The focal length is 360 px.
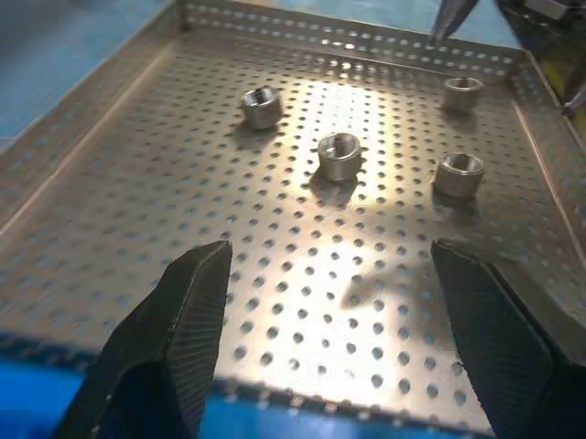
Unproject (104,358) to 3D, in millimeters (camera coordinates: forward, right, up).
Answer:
(60, -32, -23)

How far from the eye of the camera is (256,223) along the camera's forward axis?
246mm

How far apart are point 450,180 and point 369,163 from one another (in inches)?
2.54

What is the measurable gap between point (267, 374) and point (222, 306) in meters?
0.11

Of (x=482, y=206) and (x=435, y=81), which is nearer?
(x=482, y=206)

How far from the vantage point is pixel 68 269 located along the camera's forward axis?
8.22 inches

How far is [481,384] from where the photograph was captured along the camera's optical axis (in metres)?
0.08

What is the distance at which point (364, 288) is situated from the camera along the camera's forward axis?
0.719ft

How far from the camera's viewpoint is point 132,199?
24.6 cm

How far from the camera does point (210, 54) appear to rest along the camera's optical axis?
1.248 feet

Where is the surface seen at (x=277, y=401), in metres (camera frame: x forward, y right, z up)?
(0.175, -0.008, -0.087)

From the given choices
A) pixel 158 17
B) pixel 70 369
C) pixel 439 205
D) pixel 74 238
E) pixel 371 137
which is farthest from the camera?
pixel 158 17

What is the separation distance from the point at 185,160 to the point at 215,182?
0.110 ft

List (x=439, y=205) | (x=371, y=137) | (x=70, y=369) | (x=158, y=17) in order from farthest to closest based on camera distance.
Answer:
(x=158, y=17) > (x=371, y=137) > (x=439, y=205) > (x=70, y=369)

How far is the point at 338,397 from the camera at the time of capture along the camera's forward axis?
178mm

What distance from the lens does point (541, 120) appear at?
33.2 cm

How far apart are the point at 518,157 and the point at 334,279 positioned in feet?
0.71

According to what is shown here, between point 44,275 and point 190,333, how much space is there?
184 millimetres

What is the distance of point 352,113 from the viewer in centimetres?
34.0

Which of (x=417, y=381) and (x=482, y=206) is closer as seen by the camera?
(x=417, y=381)

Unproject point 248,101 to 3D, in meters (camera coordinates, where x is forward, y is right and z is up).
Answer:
(0.307, -0.039, 0.105)

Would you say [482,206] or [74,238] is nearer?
[74,238]

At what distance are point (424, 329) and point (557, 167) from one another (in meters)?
0.20
